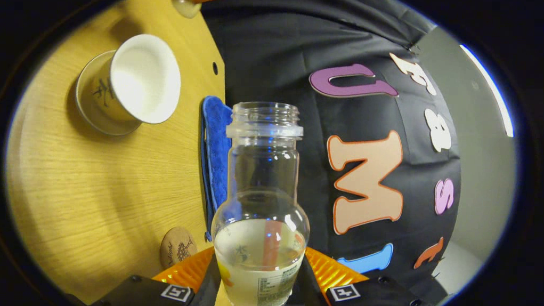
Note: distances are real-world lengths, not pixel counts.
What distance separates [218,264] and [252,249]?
0.132 feet

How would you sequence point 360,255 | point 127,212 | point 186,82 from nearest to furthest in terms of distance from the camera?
point 127,212
point 186,82
point 360,255

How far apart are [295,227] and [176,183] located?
0.196m

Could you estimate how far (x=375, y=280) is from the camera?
0.178 ft

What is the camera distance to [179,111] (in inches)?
10.75

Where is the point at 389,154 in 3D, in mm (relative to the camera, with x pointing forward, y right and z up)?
(535, 445, 8)

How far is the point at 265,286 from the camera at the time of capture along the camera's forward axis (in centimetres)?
7.5

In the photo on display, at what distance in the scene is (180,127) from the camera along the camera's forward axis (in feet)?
0.876

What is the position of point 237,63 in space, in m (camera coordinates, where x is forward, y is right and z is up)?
(0.642, -0.142, 0.449)

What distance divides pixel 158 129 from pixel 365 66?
2.695ft

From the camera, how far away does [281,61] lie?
63.1 centimetres

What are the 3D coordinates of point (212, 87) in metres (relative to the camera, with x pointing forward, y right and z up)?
(0.478, -0.181, 0.238)

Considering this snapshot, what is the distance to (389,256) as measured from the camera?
17.31 inches

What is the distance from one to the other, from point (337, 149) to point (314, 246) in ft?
1.258

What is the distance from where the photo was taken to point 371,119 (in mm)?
566

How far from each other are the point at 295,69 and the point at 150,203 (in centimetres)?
68.9

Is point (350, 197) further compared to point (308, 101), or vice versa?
point (308, 101)

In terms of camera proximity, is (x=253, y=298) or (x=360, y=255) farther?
(x=360, y=255)

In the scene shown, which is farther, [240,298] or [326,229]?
[326,229]

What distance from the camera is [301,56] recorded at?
2.066ft

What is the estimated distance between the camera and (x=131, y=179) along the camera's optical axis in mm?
131

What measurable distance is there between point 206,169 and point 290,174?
249 mm

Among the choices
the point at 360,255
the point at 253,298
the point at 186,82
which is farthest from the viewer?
the point at 360,255
